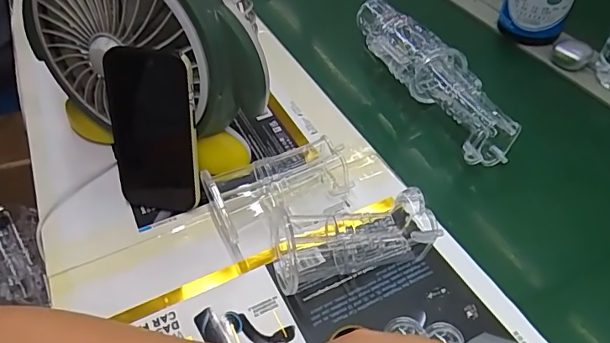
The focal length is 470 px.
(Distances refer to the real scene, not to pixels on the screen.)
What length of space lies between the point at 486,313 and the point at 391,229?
9.9cm

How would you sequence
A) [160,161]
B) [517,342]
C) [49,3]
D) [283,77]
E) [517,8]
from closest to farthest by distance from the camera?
[517,342] → [49,3] → [160,161] → [517,8] → [283,77]

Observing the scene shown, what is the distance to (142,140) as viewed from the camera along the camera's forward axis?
525 millimetres

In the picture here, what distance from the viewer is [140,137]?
1.709 ft

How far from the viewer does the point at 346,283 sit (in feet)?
1.308

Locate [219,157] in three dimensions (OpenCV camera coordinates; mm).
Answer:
(-85, -14, 468)

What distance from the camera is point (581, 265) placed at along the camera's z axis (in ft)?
1.448

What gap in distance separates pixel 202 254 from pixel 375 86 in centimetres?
33.6

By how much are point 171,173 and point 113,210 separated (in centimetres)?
11.6

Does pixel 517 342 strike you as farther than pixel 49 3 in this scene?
No

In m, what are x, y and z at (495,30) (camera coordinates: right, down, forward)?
(0.276, -0.204, 0.679)

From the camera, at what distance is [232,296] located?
391 millimetres

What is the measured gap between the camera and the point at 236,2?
414mm

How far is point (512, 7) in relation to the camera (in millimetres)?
632

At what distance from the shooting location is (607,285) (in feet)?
1.419

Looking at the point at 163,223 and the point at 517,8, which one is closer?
the point at 163,223

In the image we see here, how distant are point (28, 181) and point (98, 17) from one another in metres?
0.391

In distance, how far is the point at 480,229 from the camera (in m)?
0.464

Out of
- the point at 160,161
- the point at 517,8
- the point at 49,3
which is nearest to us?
the point at 49,3

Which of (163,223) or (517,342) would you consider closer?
(517,342)

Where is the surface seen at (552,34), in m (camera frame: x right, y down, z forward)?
(0.339, -0.187, 0.642)

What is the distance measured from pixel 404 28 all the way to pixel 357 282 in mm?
340

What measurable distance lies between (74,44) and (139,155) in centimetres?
14.6
